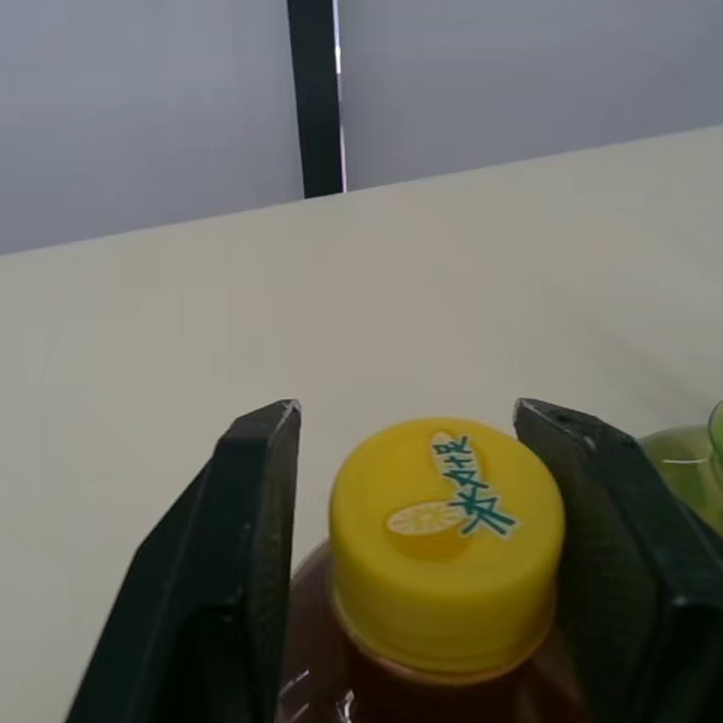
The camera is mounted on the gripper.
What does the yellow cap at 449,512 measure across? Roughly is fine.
I'd say 3 cm.
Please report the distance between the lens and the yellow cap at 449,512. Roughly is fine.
Roughly 7 cm from the viewpoint.
